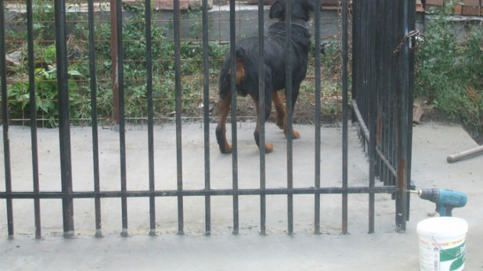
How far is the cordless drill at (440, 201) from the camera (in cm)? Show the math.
Edges: (409, 191), (467, 200)
Physical size ≈ 35.5 cm
Apparent size = √((467 - 409)² + (200 - 191)²) = 59 px
Focal length ≈ 660 px
Depth = focal length × physical size / apparent size = 660 × 35.5 / 59 = 397.1 cm
